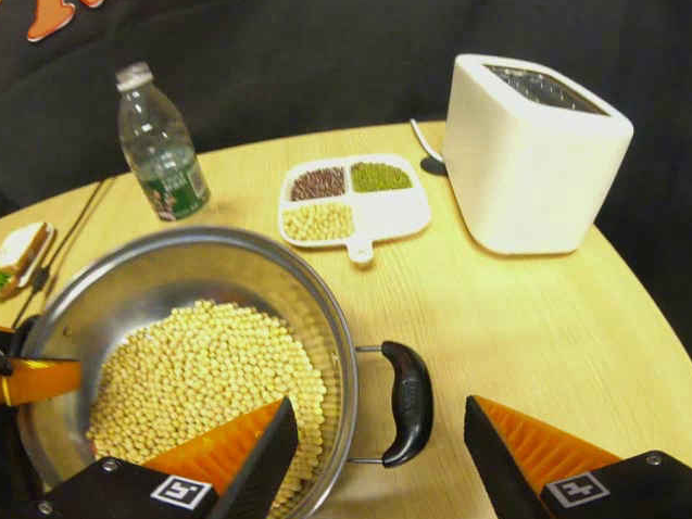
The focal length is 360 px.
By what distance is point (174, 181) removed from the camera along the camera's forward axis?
0.820 ft

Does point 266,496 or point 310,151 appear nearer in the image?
point 266,496

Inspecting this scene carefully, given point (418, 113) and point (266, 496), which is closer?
point (266, 496)

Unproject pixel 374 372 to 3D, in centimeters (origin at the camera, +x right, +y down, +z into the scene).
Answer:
(1.8, 8.5, 22.7)

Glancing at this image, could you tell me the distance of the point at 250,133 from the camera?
562 mm

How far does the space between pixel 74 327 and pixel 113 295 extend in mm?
48

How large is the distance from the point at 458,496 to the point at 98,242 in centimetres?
46.1

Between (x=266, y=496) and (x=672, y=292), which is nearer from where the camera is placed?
(x=266, y=496)

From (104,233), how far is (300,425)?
0.362m

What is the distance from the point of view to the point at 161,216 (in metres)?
0.269

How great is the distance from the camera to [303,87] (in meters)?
0.508

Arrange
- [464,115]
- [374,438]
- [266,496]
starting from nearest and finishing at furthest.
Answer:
[266,496], [374,438], [464,115]

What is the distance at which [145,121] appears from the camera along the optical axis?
0.212 metres

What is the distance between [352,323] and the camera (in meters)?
0.257

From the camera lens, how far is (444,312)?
254 mm

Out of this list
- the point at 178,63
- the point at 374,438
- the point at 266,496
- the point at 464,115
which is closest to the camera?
the point at 266,496

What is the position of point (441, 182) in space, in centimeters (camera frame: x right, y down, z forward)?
(10.3, -9.7, 37.4)

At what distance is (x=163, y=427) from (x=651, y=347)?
375 millimetres

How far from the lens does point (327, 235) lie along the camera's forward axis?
0.305 metres

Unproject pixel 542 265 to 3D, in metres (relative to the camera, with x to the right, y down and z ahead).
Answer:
(0.169, 0.003, 0.275)

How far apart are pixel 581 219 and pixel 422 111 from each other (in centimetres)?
41.0

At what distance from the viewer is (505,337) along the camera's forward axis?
0.231 m

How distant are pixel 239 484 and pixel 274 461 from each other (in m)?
0.033
